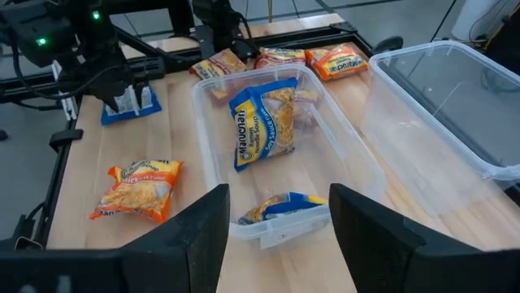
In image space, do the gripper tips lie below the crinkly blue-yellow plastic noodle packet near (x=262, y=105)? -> yes
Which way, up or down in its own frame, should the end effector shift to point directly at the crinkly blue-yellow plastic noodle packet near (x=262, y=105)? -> down
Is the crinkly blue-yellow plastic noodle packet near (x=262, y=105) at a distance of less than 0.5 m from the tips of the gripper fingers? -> yes
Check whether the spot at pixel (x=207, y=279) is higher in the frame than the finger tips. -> no
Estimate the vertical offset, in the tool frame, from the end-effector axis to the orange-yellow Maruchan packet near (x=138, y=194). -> down: 0.148 m
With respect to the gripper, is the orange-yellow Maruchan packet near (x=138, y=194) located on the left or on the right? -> left
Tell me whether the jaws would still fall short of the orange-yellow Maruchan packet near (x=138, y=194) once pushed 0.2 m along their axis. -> yes
